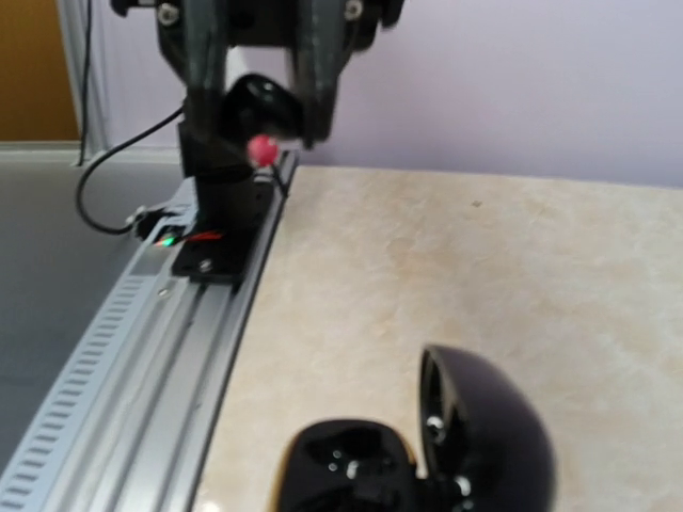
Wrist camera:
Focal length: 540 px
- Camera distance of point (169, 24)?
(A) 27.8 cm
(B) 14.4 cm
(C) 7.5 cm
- (B)
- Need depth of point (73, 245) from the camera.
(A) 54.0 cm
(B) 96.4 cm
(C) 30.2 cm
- (A)
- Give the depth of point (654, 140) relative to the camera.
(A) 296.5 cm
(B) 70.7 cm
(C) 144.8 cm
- (B)
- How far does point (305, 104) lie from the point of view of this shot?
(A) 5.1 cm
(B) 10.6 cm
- (B)
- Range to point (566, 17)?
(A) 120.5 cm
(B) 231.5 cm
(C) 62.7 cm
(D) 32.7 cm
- (C)
